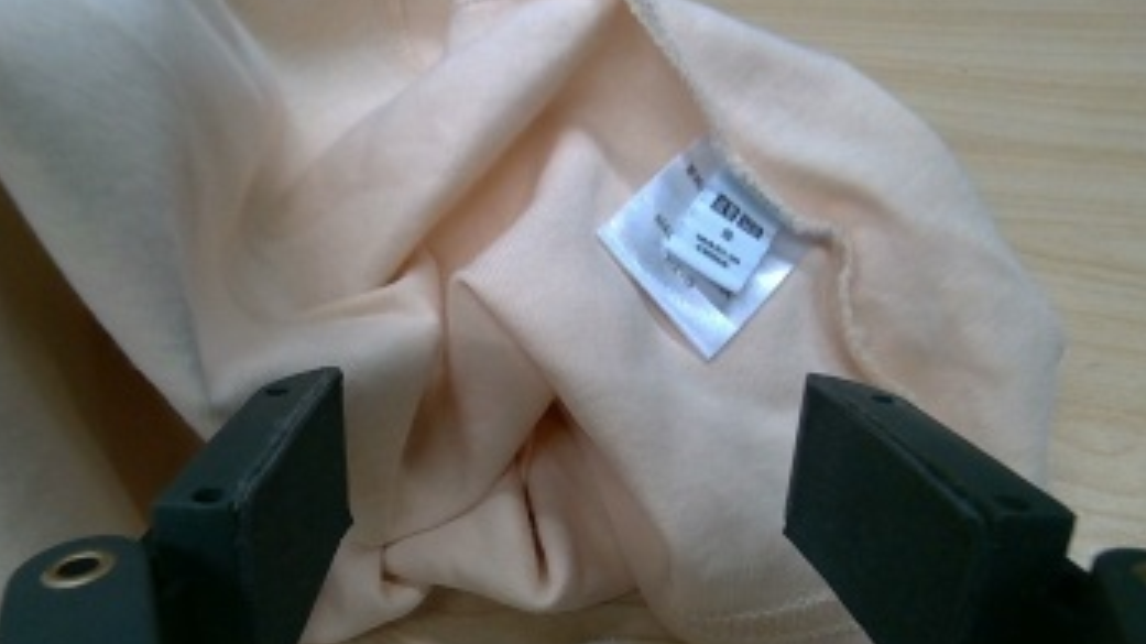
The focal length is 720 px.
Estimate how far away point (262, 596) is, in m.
0.07
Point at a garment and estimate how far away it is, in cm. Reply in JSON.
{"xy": [322, 150], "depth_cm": 16.0}
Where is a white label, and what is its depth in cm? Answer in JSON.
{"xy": [711, 285], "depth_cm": 13.0}
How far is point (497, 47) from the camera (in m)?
0.14
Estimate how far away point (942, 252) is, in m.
0.13
